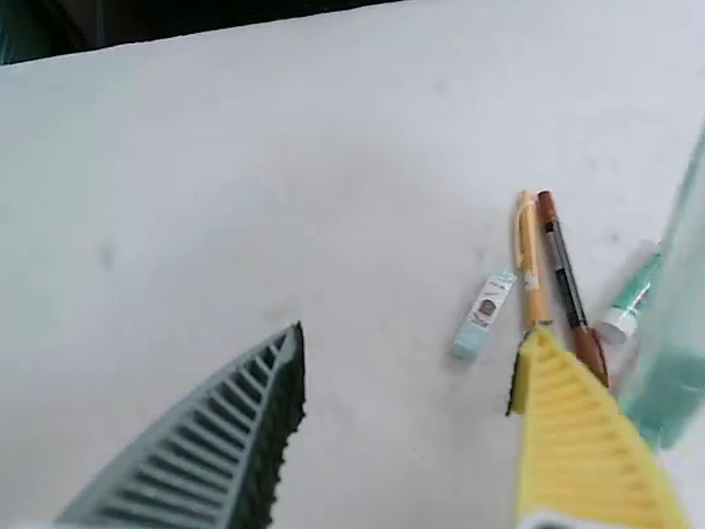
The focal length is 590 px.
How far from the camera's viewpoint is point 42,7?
3.371 feet

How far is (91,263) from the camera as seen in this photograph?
42.0cm

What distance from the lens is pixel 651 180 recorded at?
43.1cm

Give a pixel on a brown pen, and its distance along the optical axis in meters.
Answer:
[563,275], 0.394 meters

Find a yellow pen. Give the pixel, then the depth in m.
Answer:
(527, 260), 0.396 m

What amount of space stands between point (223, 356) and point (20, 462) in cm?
13.4

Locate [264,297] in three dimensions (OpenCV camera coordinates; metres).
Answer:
(-0.060, 0.022, 0.401)

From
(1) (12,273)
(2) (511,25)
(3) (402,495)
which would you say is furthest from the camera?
(2) (511,25)

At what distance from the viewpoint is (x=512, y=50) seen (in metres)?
0.496

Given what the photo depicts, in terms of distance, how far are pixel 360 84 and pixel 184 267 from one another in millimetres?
208

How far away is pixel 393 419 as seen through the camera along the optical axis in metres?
0.360

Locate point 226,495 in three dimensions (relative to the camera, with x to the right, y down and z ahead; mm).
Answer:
(-18, 34, 87)

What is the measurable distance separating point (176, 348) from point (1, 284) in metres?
0.142

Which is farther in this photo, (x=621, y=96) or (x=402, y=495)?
(x=621, y=96)

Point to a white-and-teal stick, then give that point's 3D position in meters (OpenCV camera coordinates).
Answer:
(633, 298), at (0.181, 0.022, 0.388)

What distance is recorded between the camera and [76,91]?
495mm

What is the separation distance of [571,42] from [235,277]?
341mm

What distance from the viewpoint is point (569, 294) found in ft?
1.275

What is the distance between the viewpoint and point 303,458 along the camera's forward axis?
352 millimetres

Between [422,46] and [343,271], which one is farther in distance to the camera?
[422,46]
